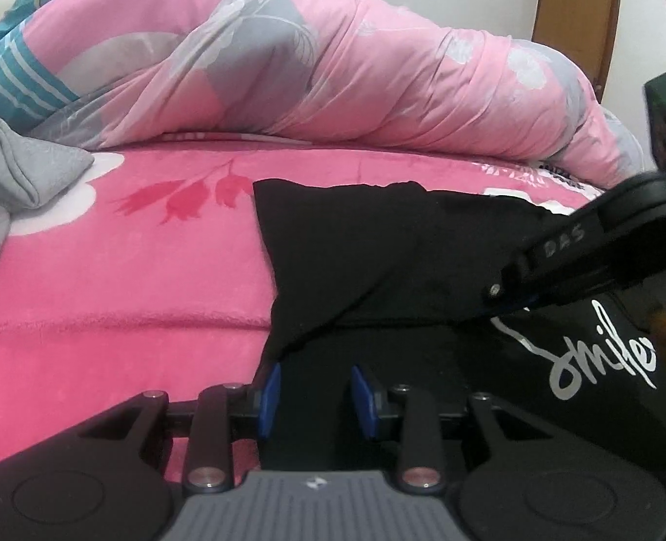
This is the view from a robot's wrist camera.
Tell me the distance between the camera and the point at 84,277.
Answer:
0.190 m
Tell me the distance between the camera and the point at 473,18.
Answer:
1.867 m
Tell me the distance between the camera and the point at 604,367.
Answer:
0.195 m
